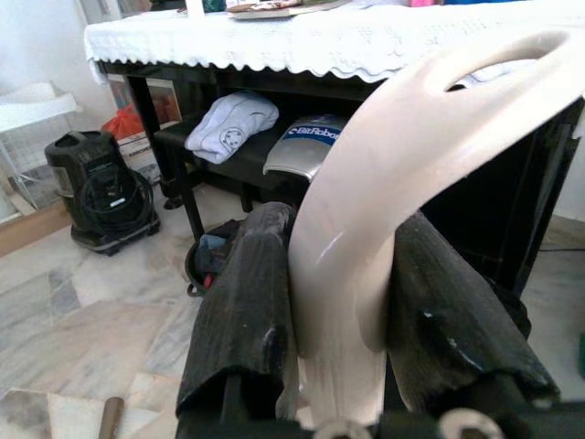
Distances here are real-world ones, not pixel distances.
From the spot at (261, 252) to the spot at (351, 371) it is 3.3 cm.
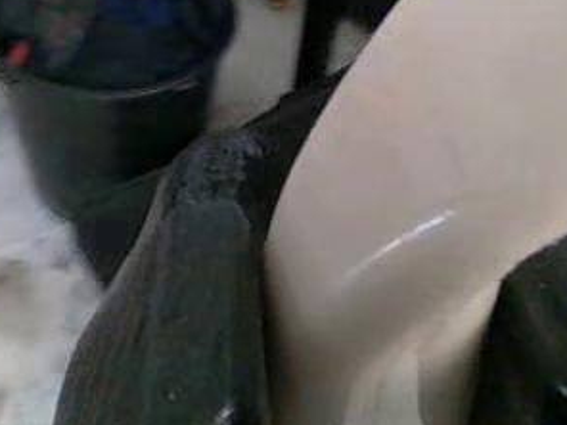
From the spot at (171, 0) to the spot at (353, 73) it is 80.8 cm.
